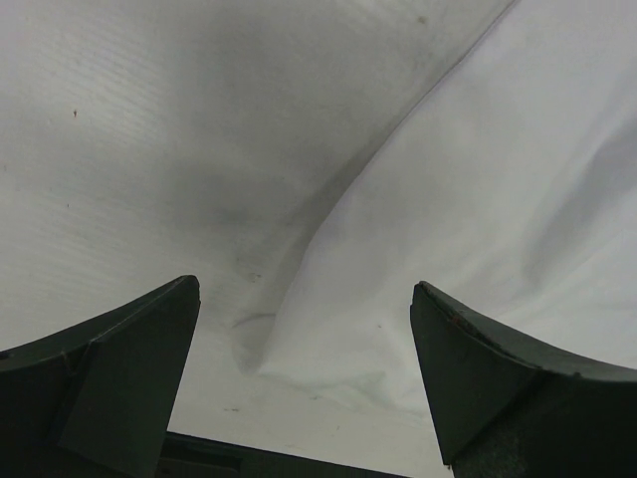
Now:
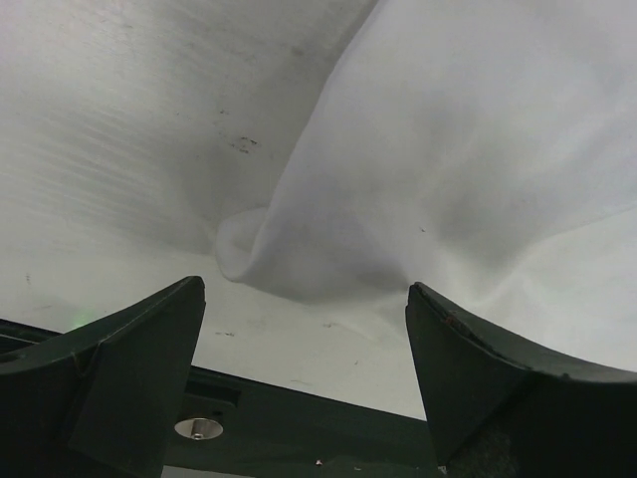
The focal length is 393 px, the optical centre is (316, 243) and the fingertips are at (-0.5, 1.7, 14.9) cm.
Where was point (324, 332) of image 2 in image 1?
[311, 404]
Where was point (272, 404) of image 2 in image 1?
[269, 469]
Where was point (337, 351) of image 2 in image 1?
[323, 418]
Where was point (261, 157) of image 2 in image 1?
[265, 286]
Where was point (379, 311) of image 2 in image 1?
[354, 385]
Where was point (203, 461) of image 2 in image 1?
out of view
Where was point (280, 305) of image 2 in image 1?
[277, 384]
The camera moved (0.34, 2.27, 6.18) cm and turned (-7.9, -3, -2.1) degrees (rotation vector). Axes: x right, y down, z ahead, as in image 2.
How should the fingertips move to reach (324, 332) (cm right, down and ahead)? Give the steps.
Match in image 1: (311, 404)
Lens distortion: small, but there's too little parallax to triangulate reliably
Estimated depth ≈ 20.0 cm
Right of the camera = (x − centre x) × depth / focal length = (324 − 316) × 20.0 / 393 = 0.4 cm
Down from the camera = (y − centre y) × depth / focal length = (332 − 243) × 20.0 / 393 = 4.5 cm
From the fingertips = (right, down, depth) − fingertips = (0.4, 4.5, 20.0) − (-0.5, 1.7, 14.9) = (0.9, 2.8, 5.1) cm
Between the fingers? no
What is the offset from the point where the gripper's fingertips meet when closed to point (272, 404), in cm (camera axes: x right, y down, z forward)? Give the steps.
Match in image 1: (269, 469)
Lens distortion: small
With the camera's turn undone = (269, 469) rotated by (7.9, 3, 2.1) degrees = (285, 400)
Disparity in x = 285 − 272 = 13 px
Pixels from centre = 285 − 316 = -31 px
Depth = (focal length × move right − pixels from centre × move ahead) / disparity = (393 × 0.34 − (-31) × 6.18) / 13 = (133.62 − (-191.58)) / 13 = 325.2 / 13 = 25.0 cm
Right of the camera = (x − centre x) × depth / focal length = (272 − 316) × 25.0 / 393 = -2.8 cm
Down from the camera = (y − centre y) × depth / focal length = (404 − 243) × 25.0 / 393 = 10.2 cm
From the fingertips = (right, down, depth) − fingertips = (-2.8, 10.2, 25.0) − (-0.5, 1.7, 14.9) = (-2.3, 8.5, 10.1) cm
Between the fingers? no
